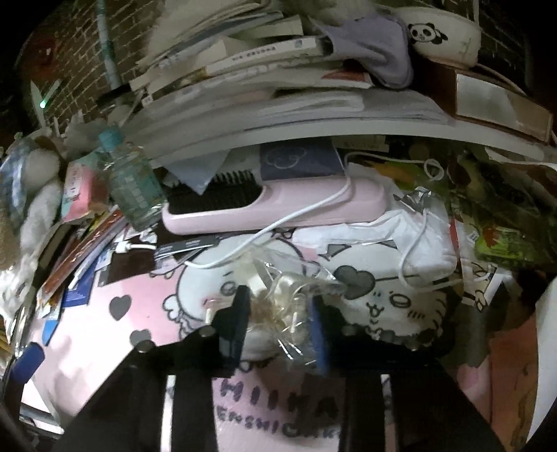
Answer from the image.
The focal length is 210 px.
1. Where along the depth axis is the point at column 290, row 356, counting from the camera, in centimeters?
~11.1cm
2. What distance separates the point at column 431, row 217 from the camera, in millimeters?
~152mm
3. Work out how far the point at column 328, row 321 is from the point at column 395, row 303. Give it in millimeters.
~67mm
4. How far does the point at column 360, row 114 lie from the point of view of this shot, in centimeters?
~13.1cm
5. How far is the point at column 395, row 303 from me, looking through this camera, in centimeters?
~12.2cm
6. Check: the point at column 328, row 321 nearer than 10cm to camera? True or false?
true
